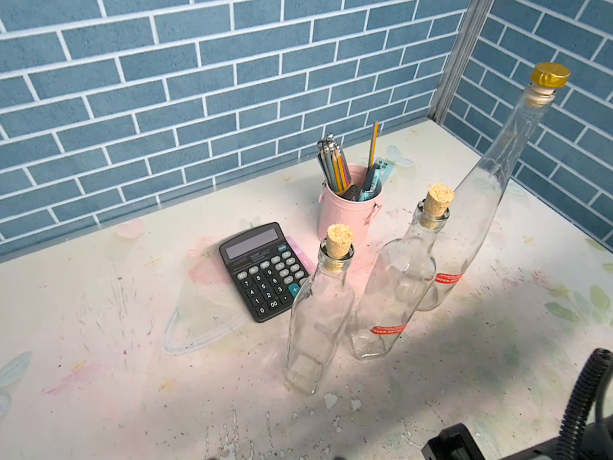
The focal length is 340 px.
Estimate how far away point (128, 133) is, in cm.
58.5
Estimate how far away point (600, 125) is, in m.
0.638
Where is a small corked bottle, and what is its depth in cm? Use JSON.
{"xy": [325, 298], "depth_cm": 33.2}
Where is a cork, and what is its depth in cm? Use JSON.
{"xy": [338, 232], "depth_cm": 29.1}
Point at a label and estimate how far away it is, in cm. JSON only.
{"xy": [379, 330], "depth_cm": 44.2}
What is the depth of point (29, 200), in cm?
58.2
